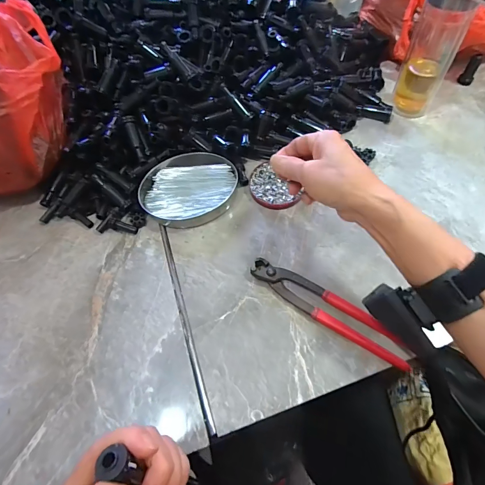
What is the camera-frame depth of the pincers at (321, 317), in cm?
36.7
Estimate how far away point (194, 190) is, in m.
0.44
